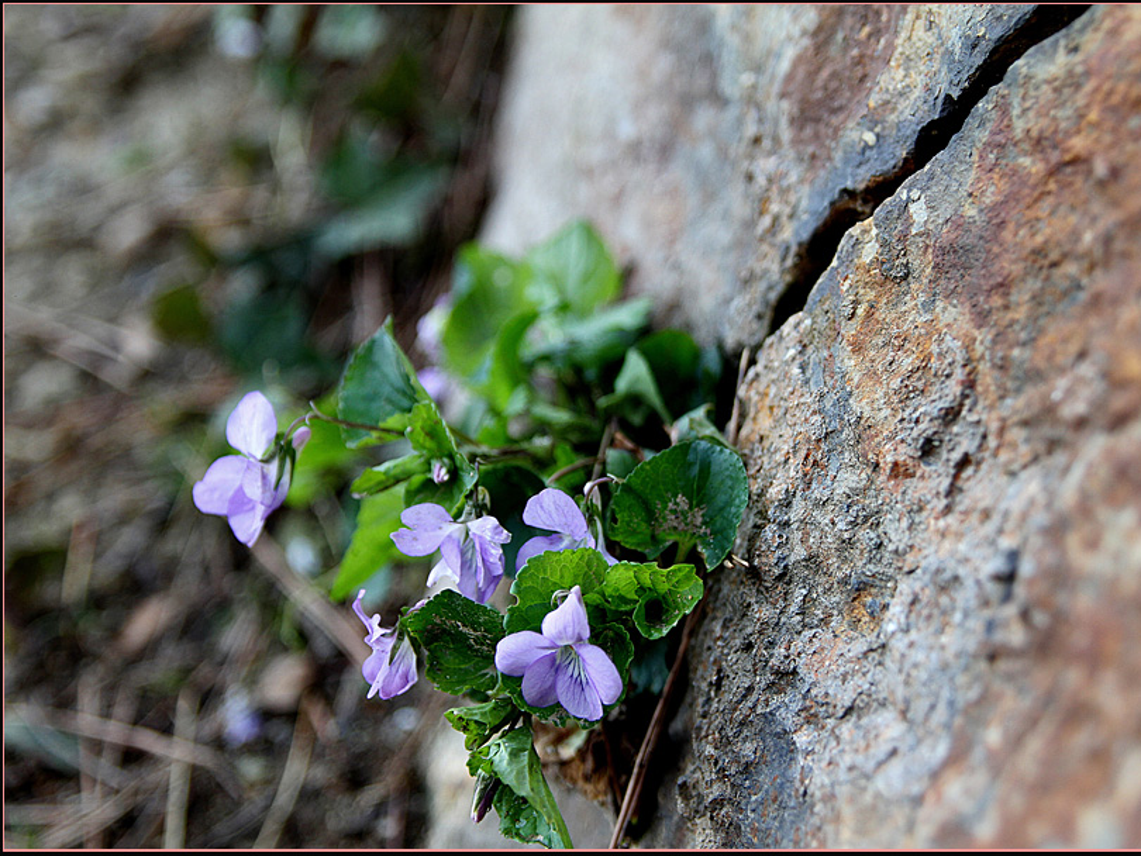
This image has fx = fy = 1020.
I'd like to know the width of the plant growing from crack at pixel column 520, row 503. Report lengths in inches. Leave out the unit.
3.5
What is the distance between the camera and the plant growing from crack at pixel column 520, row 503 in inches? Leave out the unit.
6.8
